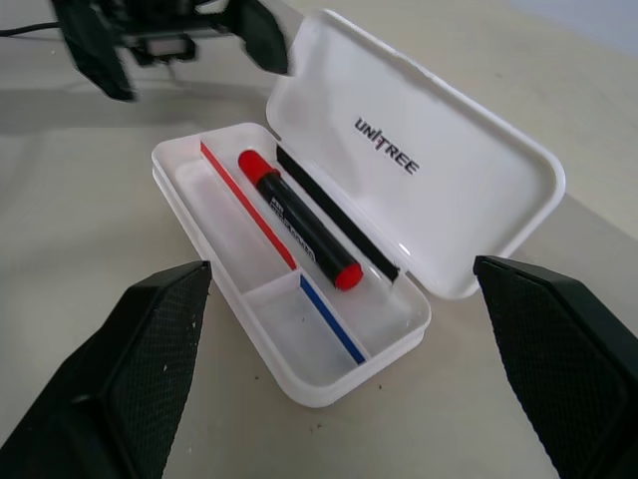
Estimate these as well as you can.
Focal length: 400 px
Depth of the pencil case at (328, 385) from the viewer?
Answer:
17.8 cm from the camera.
how far is the pencil case at (328, 385) from pixel (284, 243) in real life
Answer:
My estimate is 10.1 cm.
Is distance camera to pixel (330, 167) smaller than 10 cm? Write 1 for yes and 0 for no.
Answer:
0
